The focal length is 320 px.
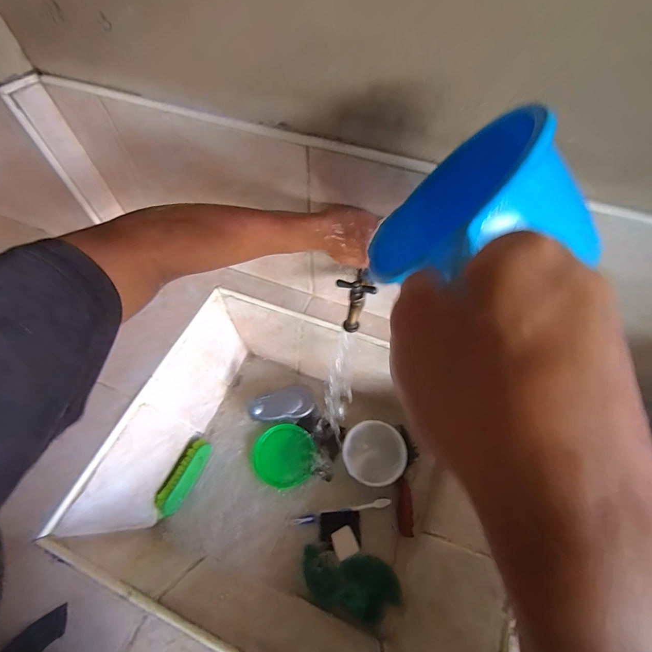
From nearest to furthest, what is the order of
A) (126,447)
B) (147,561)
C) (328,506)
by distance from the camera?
(147,561), (126,447), (328,506)

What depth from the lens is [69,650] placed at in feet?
1.187

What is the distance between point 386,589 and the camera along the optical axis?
517 mm

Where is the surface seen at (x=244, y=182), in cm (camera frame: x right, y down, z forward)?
(-11.6, -20.5, 46.0)

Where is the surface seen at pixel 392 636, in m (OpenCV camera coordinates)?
(0.107, 0.496, 0.514)

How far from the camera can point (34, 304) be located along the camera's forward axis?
0.188 m

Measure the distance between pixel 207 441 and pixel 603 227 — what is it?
2.212 feet

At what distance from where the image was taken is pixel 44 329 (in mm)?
189

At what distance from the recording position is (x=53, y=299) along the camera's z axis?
0.195m

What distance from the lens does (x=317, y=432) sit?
0.650m

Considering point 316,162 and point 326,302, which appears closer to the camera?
point 316,162

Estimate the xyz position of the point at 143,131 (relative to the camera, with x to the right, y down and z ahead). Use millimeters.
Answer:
(-263, -279, 466)

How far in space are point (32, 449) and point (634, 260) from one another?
0.558 metres

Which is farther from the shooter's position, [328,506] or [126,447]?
[328,506]

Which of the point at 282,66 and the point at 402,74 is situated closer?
the point at 402,74

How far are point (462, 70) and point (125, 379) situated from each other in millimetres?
617

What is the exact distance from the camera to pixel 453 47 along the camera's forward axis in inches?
10.76

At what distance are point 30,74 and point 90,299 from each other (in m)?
0.474

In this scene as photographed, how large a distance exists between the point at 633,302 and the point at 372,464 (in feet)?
1.477

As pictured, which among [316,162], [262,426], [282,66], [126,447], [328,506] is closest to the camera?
[282,66]

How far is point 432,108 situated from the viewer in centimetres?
30.8

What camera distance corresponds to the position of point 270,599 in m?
0.491

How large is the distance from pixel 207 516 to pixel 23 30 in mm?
759
